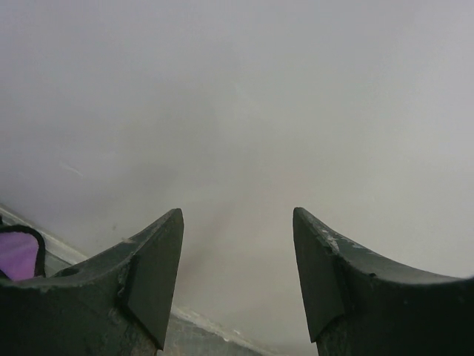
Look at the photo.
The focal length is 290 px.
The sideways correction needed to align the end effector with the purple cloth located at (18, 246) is 23.8 centimeters to the left.
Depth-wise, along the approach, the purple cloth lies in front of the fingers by 6.1 centimeters.
